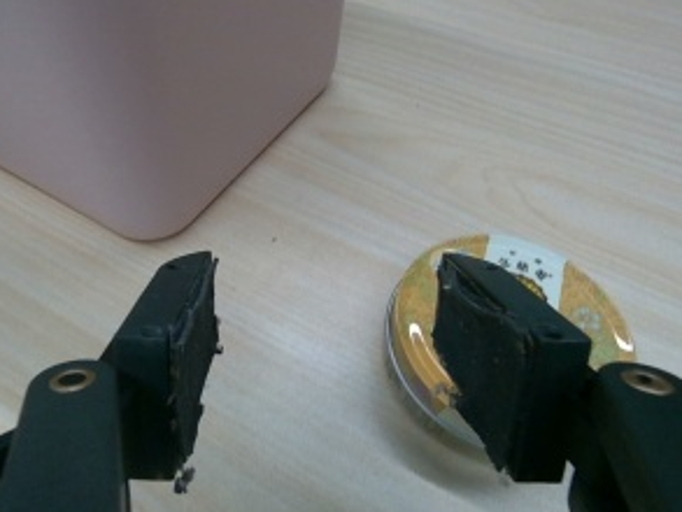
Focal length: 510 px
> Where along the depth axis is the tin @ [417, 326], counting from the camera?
6.0 inches from the camera.
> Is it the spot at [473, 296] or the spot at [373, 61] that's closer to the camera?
Going with the spot at [473, 296].
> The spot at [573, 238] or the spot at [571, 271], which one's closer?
The nearer one is the spot at [571, 271].
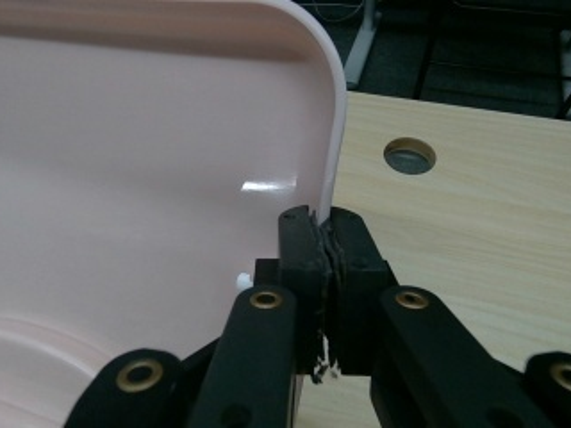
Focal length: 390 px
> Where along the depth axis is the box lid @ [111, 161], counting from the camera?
7.0 inches from the camera.
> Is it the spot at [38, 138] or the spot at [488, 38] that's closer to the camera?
Going with the spot at [38, 138].
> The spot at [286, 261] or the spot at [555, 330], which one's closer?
The nearer one is the spot at [286, 261].
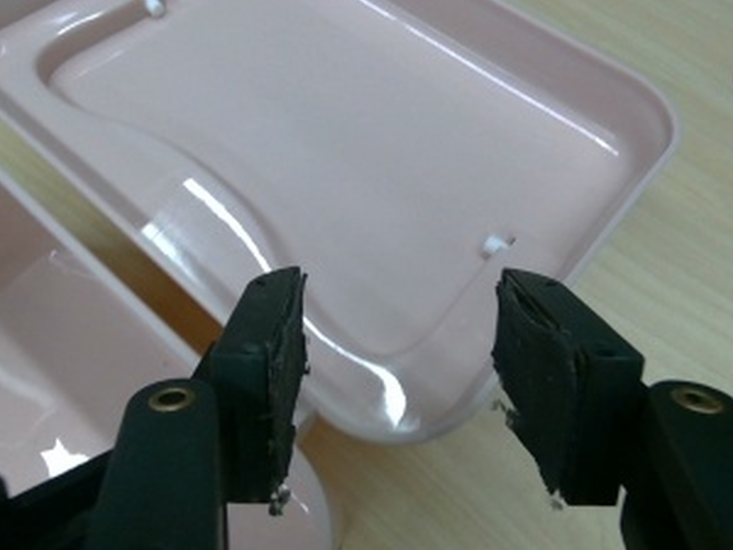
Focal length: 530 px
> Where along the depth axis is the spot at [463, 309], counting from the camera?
6.1 inches from the camera.
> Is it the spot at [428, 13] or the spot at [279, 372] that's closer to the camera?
Going with the spot at [279, 372].
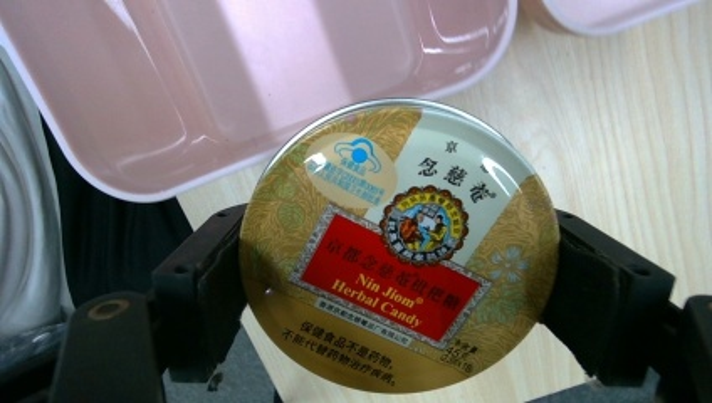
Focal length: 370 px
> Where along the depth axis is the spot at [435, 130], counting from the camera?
2.5 inches from the camera.
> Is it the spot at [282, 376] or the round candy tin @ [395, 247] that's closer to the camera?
Going with the round candy tin @ [395, 247].
